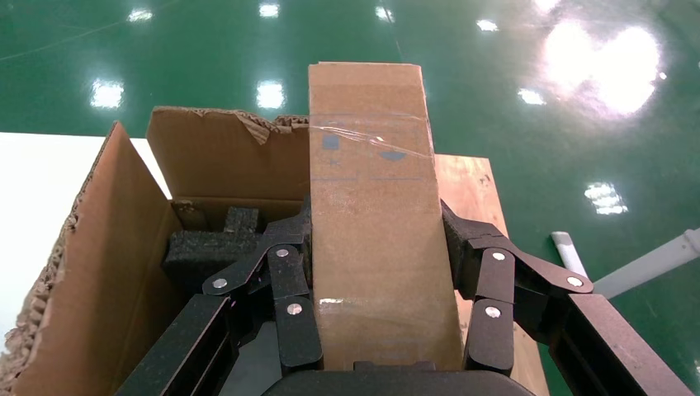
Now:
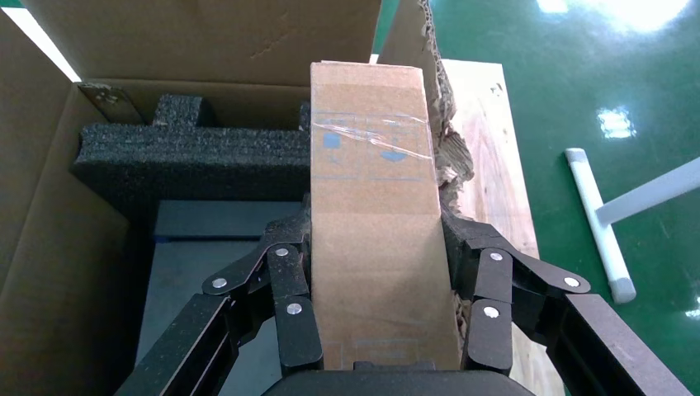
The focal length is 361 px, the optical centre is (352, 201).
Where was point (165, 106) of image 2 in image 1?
[232, 217]
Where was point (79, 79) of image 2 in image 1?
[171, 197]
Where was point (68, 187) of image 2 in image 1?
[157, 279]
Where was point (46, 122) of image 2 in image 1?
[153, 232]
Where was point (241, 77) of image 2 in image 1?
[289, 196]
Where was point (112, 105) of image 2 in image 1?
[189, 214]
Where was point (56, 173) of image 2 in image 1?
[153, 269]
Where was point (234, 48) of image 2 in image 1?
[288, 178]
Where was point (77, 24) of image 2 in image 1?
[184, 165]
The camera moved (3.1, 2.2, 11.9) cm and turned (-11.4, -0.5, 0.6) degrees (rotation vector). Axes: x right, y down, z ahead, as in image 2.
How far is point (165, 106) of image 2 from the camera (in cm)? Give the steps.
Same point in image 1: (232, 217)
Lens distortion: small
Corrected for the turn = (232, 217) rotated by (11.4, 0.5, -0.6) degrees = (234, 146)
Parallax in x = 234 - 165 = 69 px
Pixels from centre = 234 - 352 = -118 px
Depth = (focal length · move right - pixels from centre · move ahead) / parallax = (361 · 3.1 - (-118) · 11.9) / 69 = (1119.1 - (-1404.2)) / 69 = 2523.3 / 69 = 36.6 cm
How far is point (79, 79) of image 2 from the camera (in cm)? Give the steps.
Same point in image 1: (171, 197)
Lens distortion: small
Corrected for the turn = (171, 197) rotated by (11.4, 0.5, -0.6) degrees = (171, 126)
Parallax in x = 171 - 79 = 92 px
Pixels from centre = 171 - 352 = -181 px
Depth = (focal length · move right - pixels from centre · move ahead) / parallax = (361 · 3.1 - (-181) · 11.9) / 92 = (1119.1 - (-2153.9)) / 92 = 3273 / 92 = 35.6 cm
